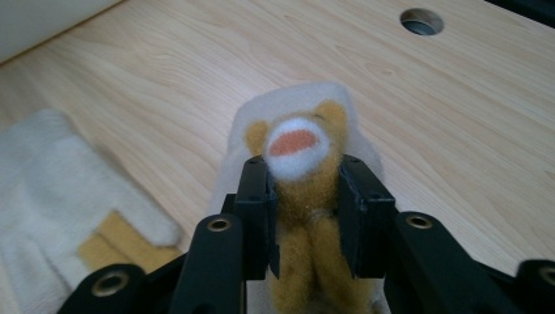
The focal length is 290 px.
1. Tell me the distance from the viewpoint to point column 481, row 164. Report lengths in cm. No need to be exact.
About 24 cm.
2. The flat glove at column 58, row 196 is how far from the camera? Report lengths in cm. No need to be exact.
About 20 cm.
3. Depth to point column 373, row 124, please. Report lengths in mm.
About 257 mm.
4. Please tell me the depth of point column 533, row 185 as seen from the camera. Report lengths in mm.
About 228 mm.
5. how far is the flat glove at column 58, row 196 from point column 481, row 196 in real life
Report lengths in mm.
About 319 mm.
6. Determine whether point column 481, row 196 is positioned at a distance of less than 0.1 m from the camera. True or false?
False.
